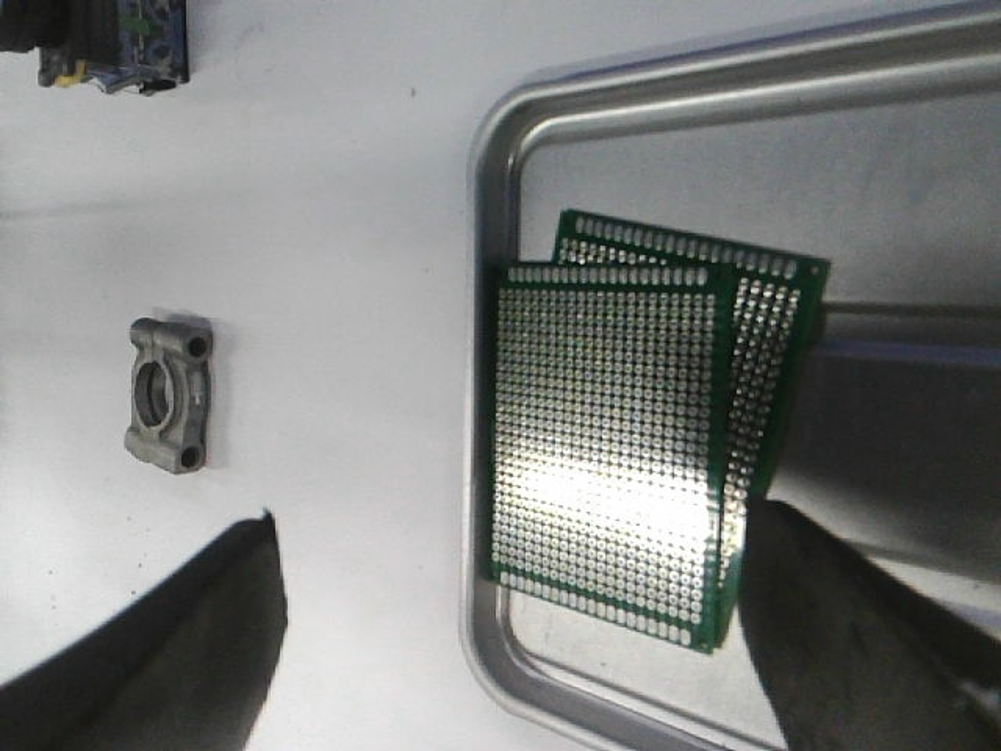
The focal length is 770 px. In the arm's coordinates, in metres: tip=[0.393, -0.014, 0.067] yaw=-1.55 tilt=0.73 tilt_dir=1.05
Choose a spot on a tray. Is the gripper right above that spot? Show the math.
Tray: at (657, 85)
Spot straight below the gripper: (684, 504)
Gap right in the picture ≈ -0.002 m
Gap up in the picture ≈ 0.087 m
Picture right, in the arm's axes = (cos(yaw), sin(yaw)) = (cos(-1.55), sin(-1.55)) = (0.021, -1.000)
Picture up, in the arm's axes = (-sin(yaw), cos(yaw)) = (1.000, 0.021)
Move = gap right × picture right + gap up × picture up = -0.002 × (0.021, -1.000) + 0.087 × (1.000, 0.021) = (0.087, 0.004) m
Goal = tip + move = (0.393, -0.014) + (0.087, 0.004) = (0.480, -0.010) m
Distance to move = √(0.087² + 0.004²) = 0.087 m
Lined up (within 0.02 m)? 0.087 ≥ 0.02, so no
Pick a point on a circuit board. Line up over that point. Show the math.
Circuit board: at (620, 446)
Spot straight below the gripper: (684, 504)
Gap right in the picture ≈ -0.016 m
Gap up in the picture ≈ 0.011 m
Picture right, in the arm's axes = (cos(yaw), sin(yaw)) = (cos(-1.55), sin(-1.55)) = (0.021, -1.000)
Picture up, in the arm's axes = (-sin(yaw), cos(yaw)) = (1.000, 0.021)
Move = gap right × picture right + gap up × picture up = -0.016 × (0.021, -1.000) + 0.011 × (1.000, 0.021) = (0.011, 0.016) m
Goal = tip + move = (0.393, -0.014) + (0.011, 0.016) = (0.404, 0.002) m
Distance to move = √(0.011² + 0.016²) = 0.019 m
Already lined up (within 0.02 m)? 0.019 < 0.02, so yes
